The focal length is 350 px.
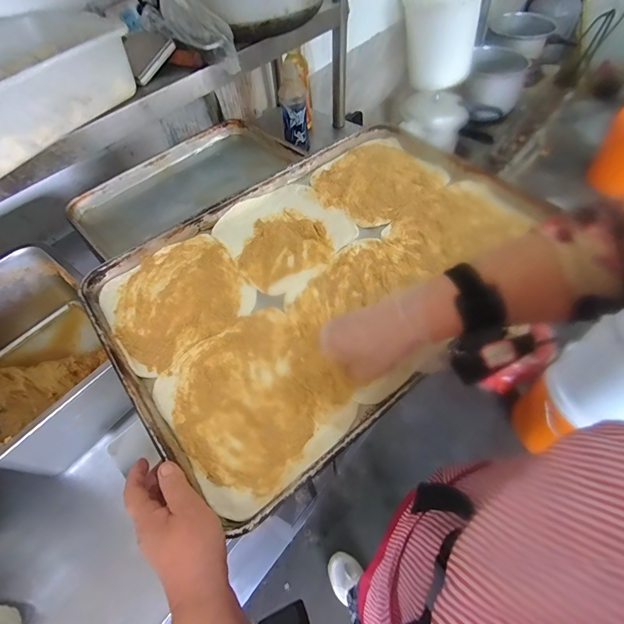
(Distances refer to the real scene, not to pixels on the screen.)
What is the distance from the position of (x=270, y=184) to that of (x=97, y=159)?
557mm

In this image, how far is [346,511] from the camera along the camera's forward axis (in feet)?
3.938

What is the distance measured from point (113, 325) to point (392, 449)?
112.3 cm

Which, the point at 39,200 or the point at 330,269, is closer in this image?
the point at 330,269

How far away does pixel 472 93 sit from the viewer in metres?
1.643

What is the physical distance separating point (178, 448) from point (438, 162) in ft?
2.022

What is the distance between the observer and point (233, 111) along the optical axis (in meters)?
1.093

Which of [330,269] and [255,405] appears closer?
[255,405]

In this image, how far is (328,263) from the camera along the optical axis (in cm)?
48.8

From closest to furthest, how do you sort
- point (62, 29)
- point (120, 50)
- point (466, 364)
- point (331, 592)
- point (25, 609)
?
point (466, 364) < point (25, 609) < point (120, 50) < point (62, 29) < point (331, 592)

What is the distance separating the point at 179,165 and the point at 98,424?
51.6 cm

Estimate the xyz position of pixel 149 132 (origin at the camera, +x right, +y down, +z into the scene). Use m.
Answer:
(-0.428, -0.473, 0.925)

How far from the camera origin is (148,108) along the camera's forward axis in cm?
90.0

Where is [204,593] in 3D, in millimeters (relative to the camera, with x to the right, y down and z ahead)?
(-81, 212, 265)

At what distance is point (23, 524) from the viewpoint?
54.5 centimetres

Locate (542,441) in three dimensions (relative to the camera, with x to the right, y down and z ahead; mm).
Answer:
(711, 400, 1084)

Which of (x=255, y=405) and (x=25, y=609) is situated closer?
(x=255, y=405)

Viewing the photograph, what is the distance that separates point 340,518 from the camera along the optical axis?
119.0 centimetres

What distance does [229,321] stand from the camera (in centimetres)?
45.5

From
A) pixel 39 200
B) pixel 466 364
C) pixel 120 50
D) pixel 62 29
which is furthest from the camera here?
pixel 39 200

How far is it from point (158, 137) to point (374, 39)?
44.06 inches

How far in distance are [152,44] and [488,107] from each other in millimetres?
1577

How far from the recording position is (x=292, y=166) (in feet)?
1.983
